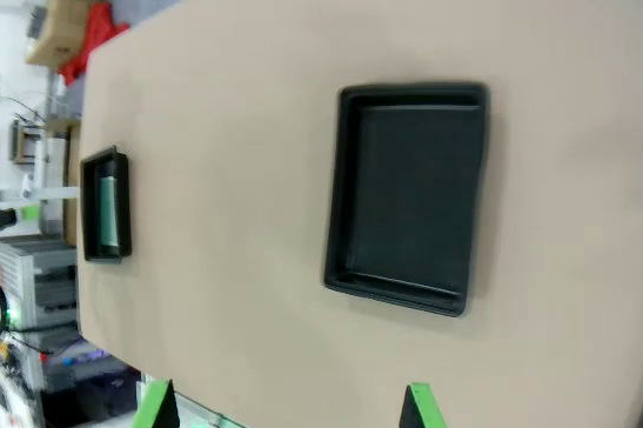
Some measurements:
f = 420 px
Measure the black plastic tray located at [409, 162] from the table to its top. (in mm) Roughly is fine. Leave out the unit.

30

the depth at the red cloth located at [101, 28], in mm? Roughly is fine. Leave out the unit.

2177

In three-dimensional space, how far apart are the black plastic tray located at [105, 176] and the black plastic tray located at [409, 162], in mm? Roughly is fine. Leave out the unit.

538

